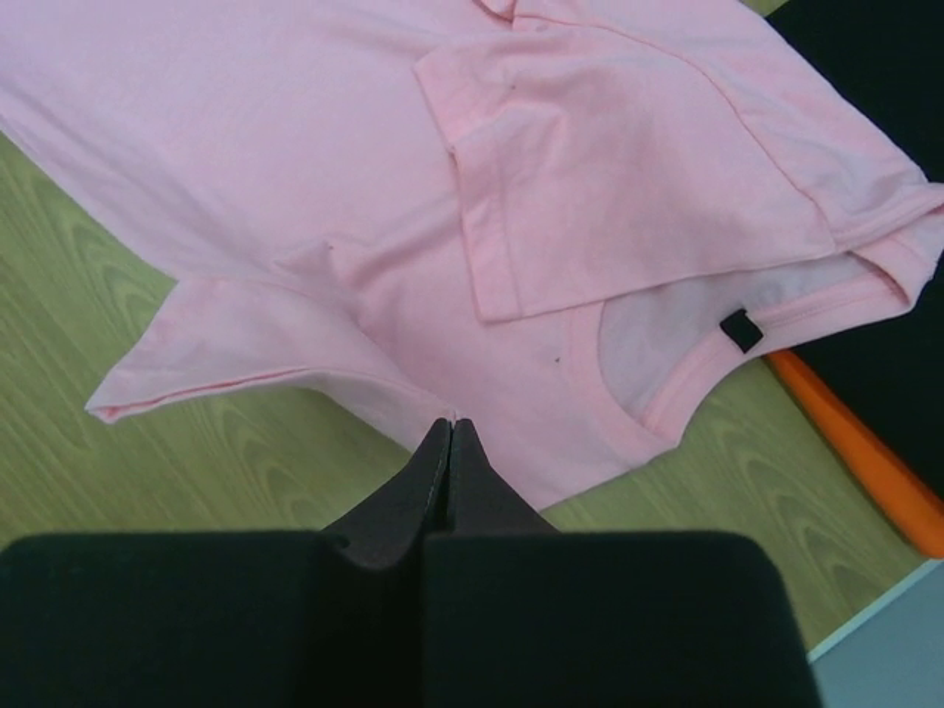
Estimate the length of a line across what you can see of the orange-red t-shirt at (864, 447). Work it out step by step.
Real span ≈ 2.1 cm
Opposite edges: (847, 465), (875, 437)
Apparent span = sqrt((875 - 847)^2 + (465 - 437)^2) = 40 px
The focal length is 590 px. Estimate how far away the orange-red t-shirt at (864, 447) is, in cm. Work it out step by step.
Distance from the camera = focal length * real span / apparent span = 590 * 2.1 / 40 = 31.0 cm
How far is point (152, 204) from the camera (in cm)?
32.7
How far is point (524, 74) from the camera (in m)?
0.313
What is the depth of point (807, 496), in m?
0.327
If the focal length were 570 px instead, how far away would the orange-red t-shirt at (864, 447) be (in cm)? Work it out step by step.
Distance from the camera = focal length * real span / apparent span = 570 * 2.1 / 40 = 29.9 cm
